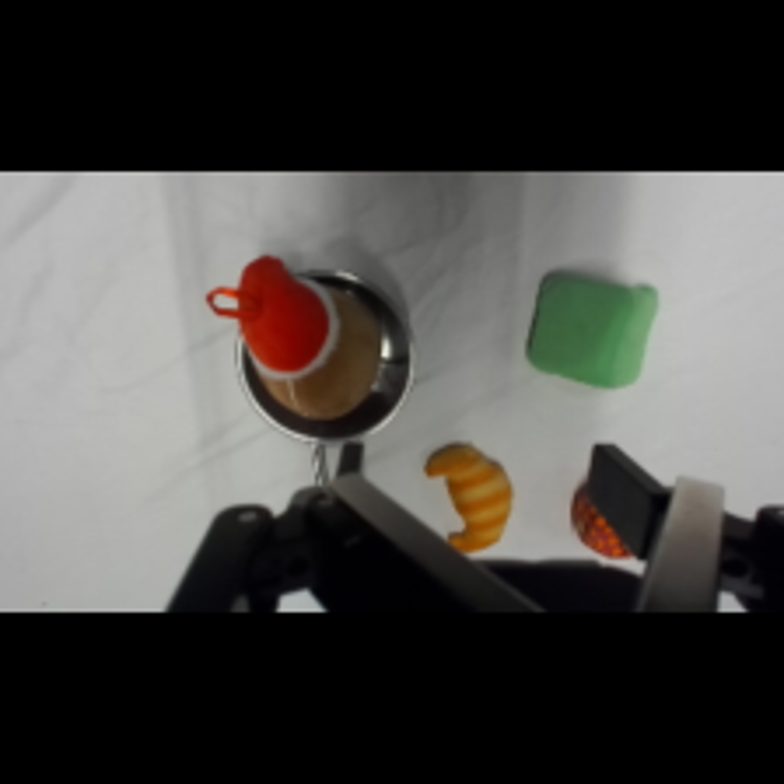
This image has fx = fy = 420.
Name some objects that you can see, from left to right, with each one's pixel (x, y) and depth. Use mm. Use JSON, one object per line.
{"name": "brown bottle with red cap", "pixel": [316, 348], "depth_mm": 262}
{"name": "metal pan", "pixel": [393, 383], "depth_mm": 344}
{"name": "toy croissant", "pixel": [481, 491], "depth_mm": 381}
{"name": "green block", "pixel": [593, 334], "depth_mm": 324}

